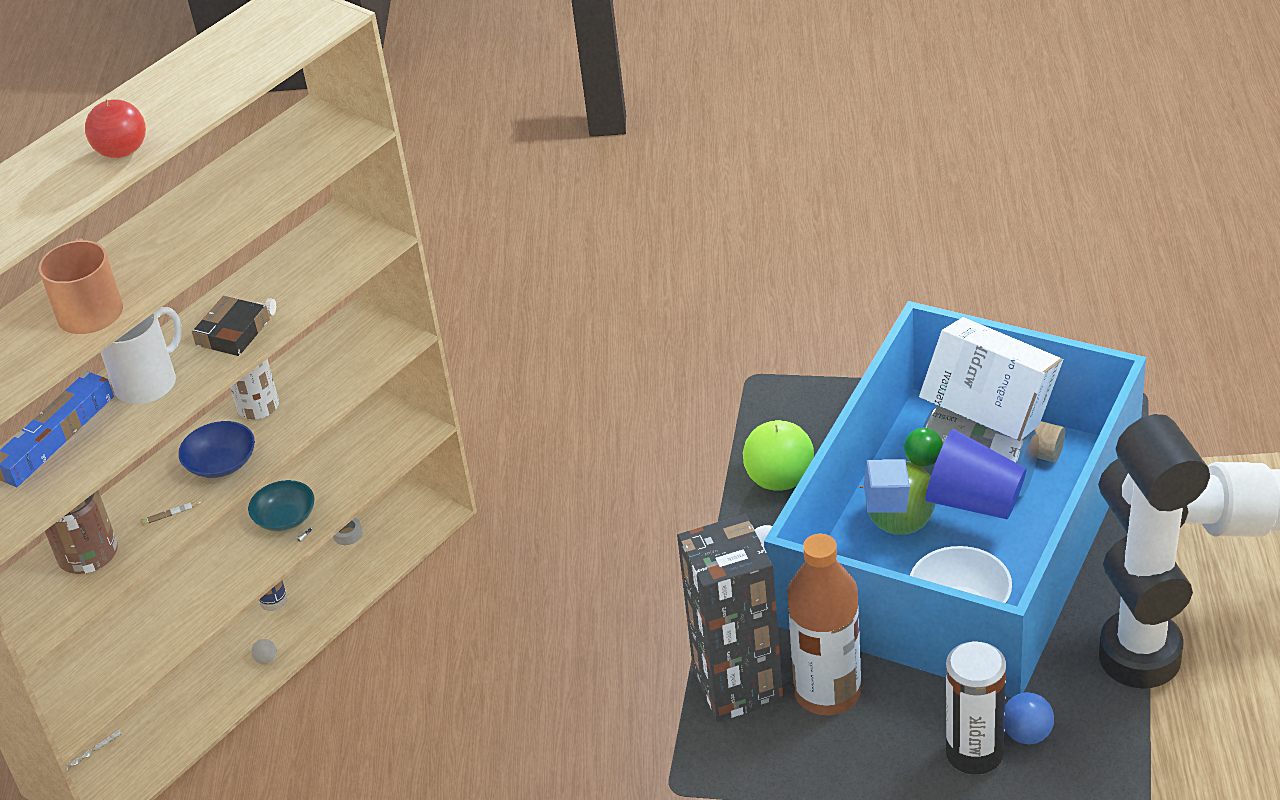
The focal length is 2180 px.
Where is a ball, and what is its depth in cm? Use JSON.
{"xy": [923, 447], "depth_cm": 219.9}
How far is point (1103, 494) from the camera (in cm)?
202.7
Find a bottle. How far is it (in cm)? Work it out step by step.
Pixel: (824, 630)
Edges: (790, 626), (858, 622)
Size in pixels = sqrt((858 - 790)^2 + (626 - 622)^2) = 68 px
Actual size: about 6.3 cm
Depth = focal length * actual size / size in pixels = 2180 * 6.3 / 68 = 202.0 cm
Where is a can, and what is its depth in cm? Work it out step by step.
Pixel: (975, 707)
Edges: (946, 708), (1004, 708)
Size in pixels = 1004 - 946 = 58 px
Actual size: about 5.2 cm
Depth = focal length * actual size / size in pixels = 2180 * 5.2 / 58 = 195.4 cm
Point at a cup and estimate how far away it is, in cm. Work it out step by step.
Pixel: (974, 478)
Edges: (935, 463), (1017, 496)
Size in pixels = sqrt((1017 - 935)^2 + (496 - 463)^2) = 88 px
Actual size: about 8.6 cm
Depth = focal length * actual size / size in pixels = 2180 * 8.6 / 88 = 213.0 cm
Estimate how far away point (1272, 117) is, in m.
4.229
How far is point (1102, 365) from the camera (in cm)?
225.8
